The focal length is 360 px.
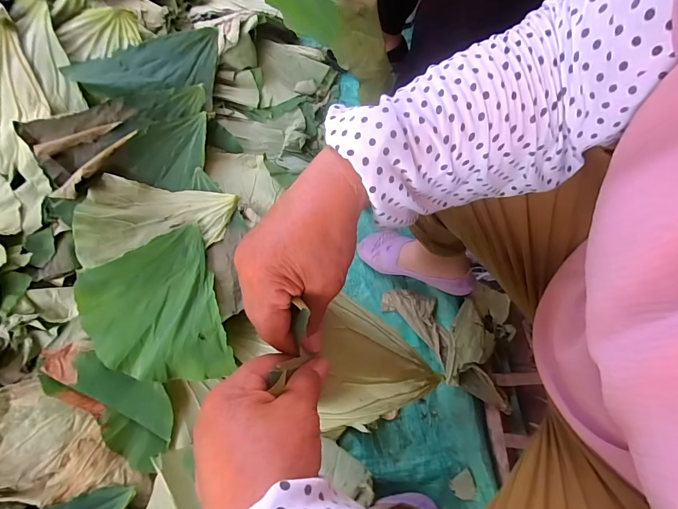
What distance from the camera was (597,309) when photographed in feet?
0.836

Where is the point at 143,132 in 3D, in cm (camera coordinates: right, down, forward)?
(-40.6, -25.2, 74.2)

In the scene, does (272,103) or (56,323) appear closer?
(56,323)

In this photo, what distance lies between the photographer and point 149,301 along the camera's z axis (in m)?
0.658

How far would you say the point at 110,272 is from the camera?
64.6 cm

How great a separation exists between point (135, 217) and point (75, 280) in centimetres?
15.4

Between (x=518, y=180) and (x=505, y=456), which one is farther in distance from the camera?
(x=505, y=456)

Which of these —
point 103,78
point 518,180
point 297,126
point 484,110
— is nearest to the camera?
point 484,110

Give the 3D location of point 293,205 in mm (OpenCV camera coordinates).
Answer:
(-30, -32, 238)

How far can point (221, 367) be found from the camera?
0.638 meters

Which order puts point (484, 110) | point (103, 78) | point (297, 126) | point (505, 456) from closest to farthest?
point (484, 110) → point (505, 456) → point (103, 78) → point (297, 126)

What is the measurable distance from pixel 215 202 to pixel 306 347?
1.882 feet

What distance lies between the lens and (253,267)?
22.9cm

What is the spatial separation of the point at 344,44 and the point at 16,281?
0.686m

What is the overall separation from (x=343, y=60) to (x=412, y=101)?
0.354m

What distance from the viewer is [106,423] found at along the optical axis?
0.613 meters

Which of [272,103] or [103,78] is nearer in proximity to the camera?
[103,78]

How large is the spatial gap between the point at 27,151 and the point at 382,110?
804 mm

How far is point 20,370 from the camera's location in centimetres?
62.7

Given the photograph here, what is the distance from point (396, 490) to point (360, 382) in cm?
43.7

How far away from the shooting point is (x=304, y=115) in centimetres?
93.5

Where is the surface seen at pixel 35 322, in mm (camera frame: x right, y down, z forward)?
(-526, 117, 621)

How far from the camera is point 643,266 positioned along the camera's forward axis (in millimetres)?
219
